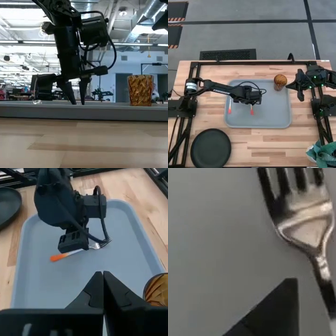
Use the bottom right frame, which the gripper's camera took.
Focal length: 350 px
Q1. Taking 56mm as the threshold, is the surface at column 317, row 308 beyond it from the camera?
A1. Yes

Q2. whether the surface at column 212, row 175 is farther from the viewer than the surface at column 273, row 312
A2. Yes

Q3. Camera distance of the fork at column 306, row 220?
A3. 105mm

